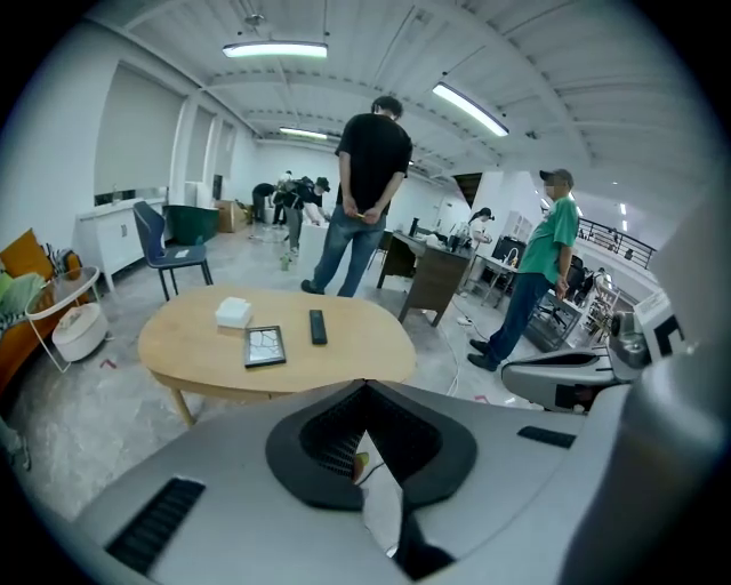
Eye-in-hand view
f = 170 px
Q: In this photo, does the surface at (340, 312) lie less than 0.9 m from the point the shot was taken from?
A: yes
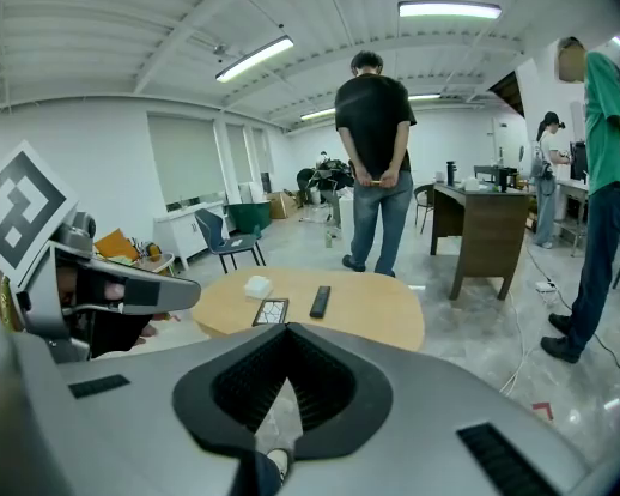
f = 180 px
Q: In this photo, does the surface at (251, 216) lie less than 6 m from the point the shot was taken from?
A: yes
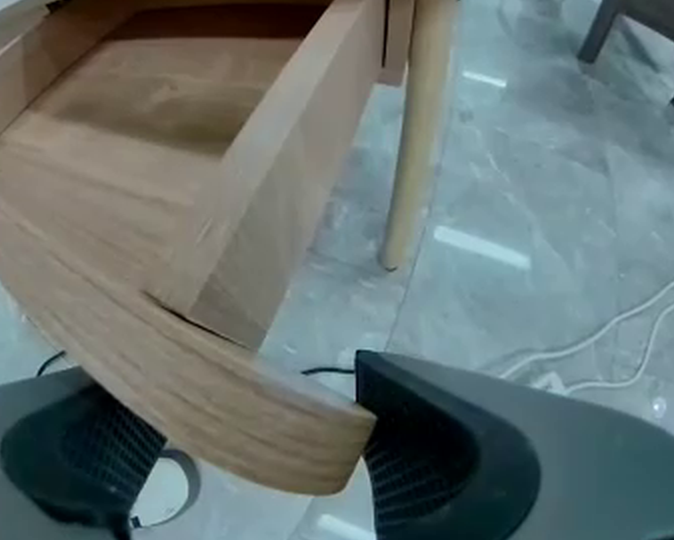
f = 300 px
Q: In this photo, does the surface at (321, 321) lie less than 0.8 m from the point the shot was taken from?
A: yes
